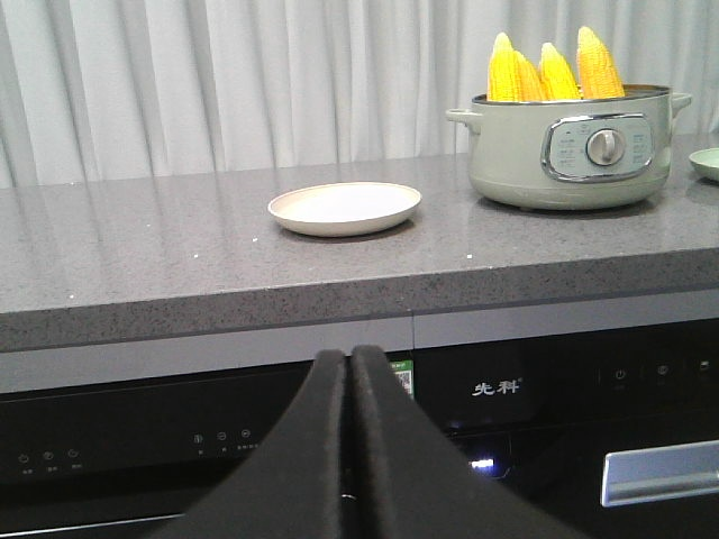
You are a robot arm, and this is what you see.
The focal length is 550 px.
Hey, which is nearer the camera, the spot at pixel x=228, y=137 or the spot at pixel x=646, y=106?
=> the spot at pixel x=646, y=106
I wonder if the spot at pixel x=219, y=111 is further away from the camera than the spot at pixel x=651, y=506.
=> yep
What's the depth to the spot at pixel x=621, y=407? (Unit: millimetres) No need to be exact.
=> 611 mm
Give me the direct distance from the spot at pixel x=219, y=111 to the spot at pixel x=651, y=506. (Unit: millimetres) No need to be exact.
=> 929 mm
For this image, determine the depth of the spot at pixel x=302, y=44. (Unit: millimetres) No need to be exact.
=> 1047 mm
Tell me the distance between the camera and the spot at pixel x=151, y=109. (Unit: millimetres) No need to be exact.
=> 1092 mm
